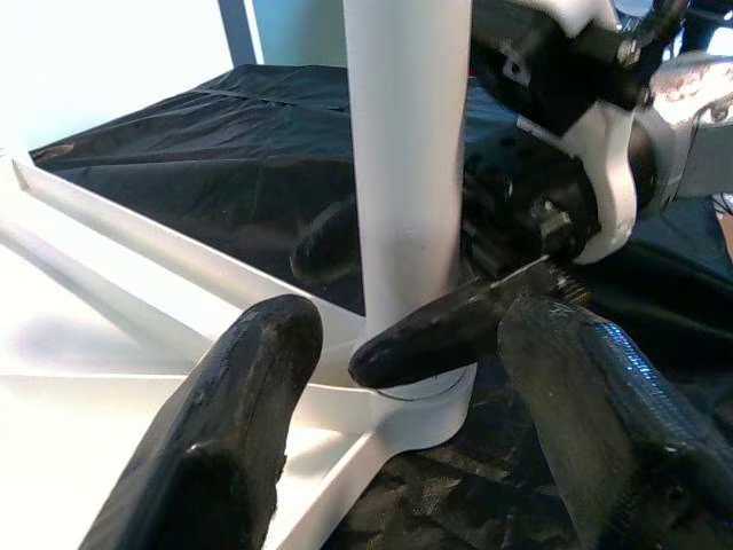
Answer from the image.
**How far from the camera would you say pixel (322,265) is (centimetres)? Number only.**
18.7

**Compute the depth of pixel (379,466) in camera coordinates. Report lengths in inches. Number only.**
7.9

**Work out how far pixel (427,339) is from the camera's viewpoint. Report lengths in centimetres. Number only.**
14.2

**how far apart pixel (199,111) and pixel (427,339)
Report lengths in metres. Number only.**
0.601

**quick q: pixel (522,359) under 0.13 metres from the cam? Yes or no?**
yes

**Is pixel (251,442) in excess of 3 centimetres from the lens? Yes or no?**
yes

